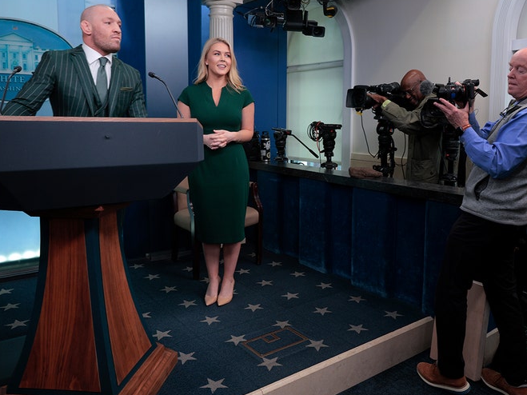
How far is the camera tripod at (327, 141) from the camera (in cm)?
385.0
